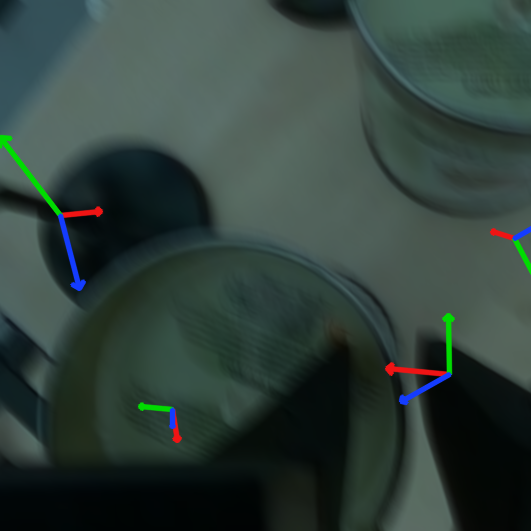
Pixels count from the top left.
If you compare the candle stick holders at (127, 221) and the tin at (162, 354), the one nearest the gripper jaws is the tin.
